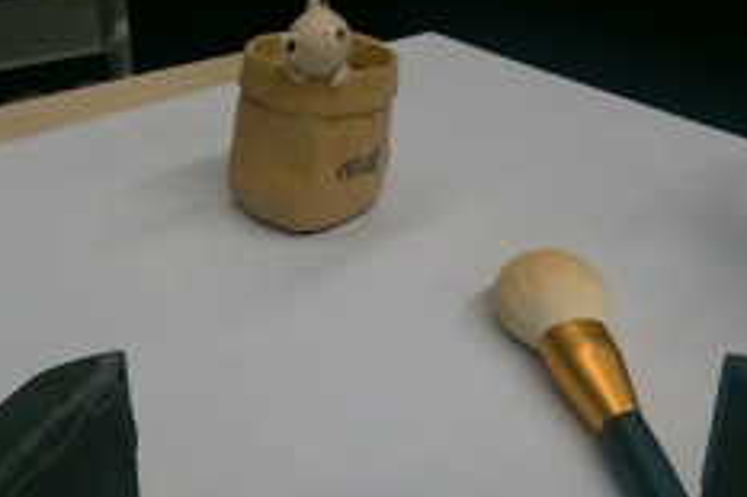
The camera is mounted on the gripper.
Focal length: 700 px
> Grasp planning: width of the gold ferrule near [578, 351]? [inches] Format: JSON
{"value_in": 1.0}
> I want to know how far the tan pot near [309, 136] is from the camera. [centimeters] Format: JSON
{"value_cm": 31.6}
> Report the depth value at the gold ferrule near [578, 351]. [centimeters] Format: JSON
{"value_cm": 26.4}
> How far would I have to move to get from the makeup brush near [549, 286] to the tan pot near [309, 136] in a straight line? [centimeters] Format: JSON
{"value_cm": 12.7}
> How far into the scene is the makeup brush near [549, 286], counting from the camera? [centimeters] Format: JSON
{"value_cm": 28.2}
